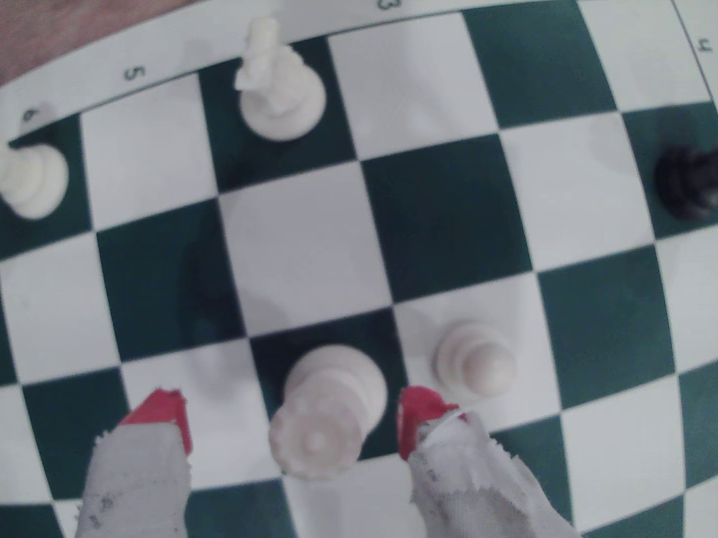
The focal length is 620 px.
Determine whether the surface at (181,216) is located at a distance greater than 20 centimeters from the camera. No
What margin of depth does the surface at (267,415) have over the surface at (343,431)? 5.2 centimeters
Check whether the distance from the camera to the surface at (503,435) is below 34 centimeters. Yes
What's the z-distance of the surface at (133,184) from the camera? 15.8 centimeters
